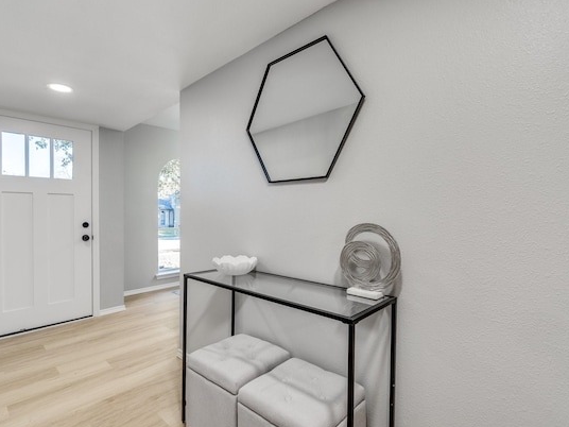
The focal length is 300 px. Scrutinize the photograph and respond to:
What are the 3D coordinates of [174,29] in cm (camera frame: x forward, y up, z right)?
(158, 99, -59)

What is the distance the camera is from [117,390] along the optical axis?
6.43 feet

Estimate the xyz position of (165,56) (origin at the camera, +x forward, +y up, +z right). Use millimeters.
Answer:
(1864, 989, -758)

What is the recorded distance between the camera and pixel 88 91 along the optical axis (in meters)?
2.35

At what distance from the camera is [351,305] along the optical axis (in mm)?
1214

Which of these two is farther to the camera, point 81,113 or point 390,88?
point 81,113

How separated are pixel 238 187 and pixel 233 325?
911 mm

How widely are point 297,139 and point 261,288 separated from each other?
0.80 m

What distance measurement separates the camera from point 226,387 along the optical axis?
4.36ft

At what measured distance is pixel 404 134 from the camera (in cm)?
126

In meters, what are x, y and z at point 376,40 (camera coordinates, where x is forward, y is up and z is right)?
(1.35, 0.76, 0.40)

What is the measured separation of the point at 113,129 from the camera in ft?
11.2

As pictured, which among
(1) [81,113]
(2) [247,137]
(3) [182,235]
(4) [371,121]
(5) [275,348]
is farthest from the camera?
(1) [81,113]

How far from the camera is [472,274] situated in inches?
43.7

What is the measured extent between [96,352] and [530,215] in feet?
9.96

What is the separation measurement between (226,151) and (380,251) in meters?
1.23

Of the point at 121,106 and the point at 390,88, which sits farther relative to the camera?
the point at 121,106

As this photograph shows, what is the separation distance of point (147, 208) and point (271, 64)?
10.6 feet

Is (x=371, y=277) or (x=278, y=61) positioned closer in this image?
(x=371, y=277)

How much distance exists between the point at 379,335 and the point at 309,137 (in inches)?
39.0

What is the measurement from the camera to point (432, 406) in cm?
119

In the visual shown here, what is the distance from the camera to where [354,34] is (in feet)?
4.66

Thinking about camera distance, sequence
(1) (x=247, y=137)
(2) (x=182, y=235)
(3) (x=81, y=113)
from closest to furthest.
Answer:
(1) (x=247, y=137)
(2) (x=182, y=235)
(3) (x=81, y=113)
